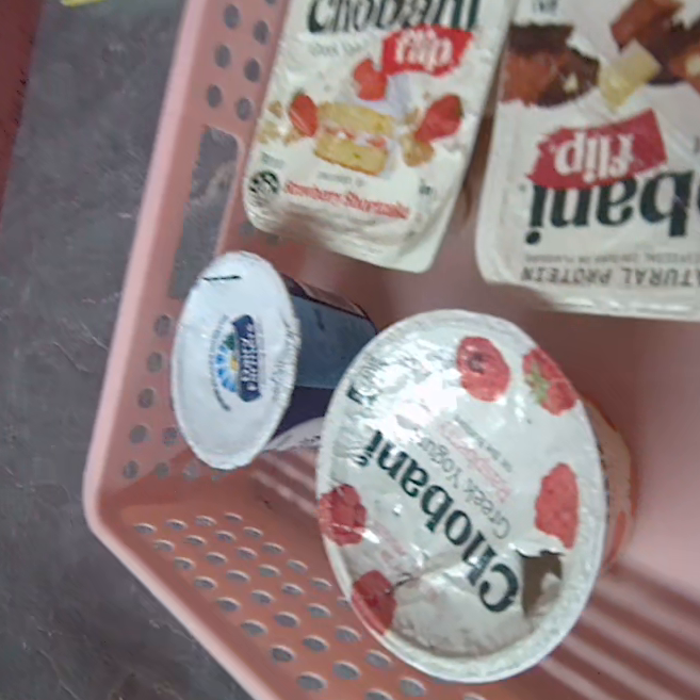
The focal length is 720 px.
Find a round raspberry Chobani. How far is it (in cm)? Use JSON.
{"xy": [475, 504], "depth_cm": 20.5}
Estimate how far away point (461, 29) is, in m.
0.231
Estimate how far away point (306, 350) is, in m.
0.245
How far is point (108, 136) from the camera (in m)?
0.498
